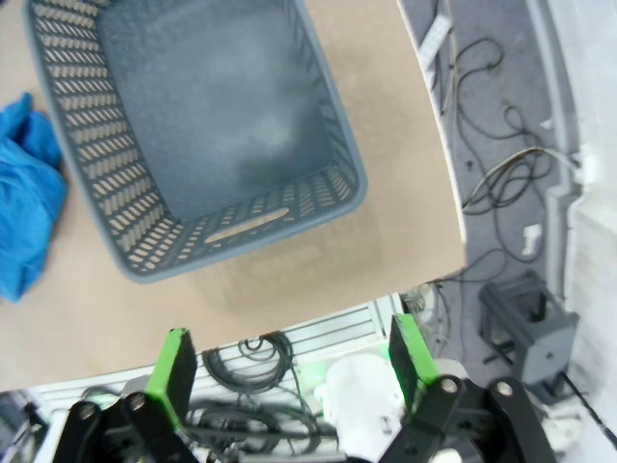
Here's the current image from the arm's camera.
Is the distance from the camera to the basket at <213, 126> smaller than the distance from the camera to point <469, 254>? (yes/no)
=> yes
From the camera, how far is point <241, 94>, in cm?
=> I'd say 33.7 centimeters.
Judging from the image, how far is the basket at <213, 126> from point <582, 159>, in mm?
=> 1499 millimeters or so.
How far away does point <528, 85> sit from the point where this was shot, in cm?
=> About 111.7 centimeters.
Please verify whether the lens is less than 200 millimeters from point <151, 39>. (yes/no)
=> no
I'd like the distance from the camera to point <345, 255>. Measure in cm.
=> Roughly 41.3 centimeters.
